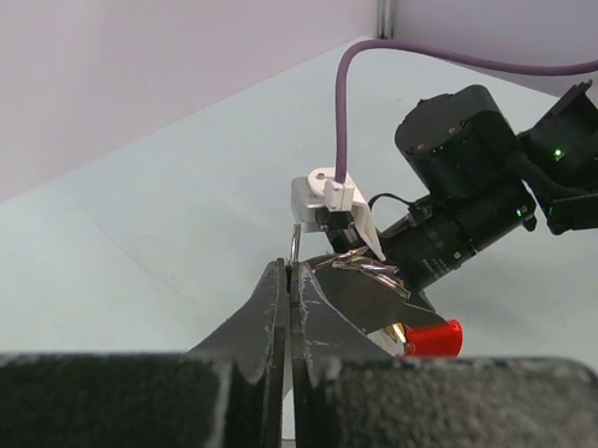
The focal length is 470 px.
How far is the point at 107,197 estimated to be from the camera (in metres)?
0.641

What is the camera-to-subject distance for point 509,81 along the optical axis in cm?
87.6

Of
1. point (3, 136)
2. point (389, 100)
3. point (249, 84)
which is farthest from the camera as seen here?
point (249, 84)

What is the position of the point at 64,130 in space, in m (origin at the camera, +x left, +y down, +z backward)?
(0.340, -0.136, -0.671)

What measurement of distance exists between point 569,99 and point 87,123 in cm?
62.4

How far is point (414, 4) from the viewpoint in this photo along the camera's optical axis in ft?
3.169

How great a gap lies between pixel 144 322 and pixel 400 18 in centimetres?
85.3

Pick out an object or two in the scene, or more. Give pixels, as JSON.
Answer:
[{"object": "keyring", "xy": [434, 339]}]

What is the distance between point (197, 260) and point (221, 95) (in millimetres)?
397

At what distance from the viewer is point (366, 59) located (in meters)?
0.913

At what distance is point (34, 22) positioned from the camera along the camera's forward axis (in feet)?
1.911

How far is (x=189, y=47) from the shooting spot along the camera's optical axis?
2.450 ft

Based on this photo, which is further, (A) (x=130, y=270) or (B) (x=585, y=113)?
(A) (x=130, y=270)

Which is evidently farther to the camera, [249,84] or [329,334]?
[249,84]

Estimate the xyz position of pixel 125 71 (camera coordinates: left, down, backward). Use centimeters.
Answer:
(25.9, -22.8, -69.3)

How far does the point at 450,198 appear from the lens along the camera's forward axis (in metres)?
0.321

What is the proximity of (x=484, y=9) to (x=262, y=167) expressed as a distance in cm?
54.1

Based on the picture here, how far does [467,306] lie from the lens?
472mm
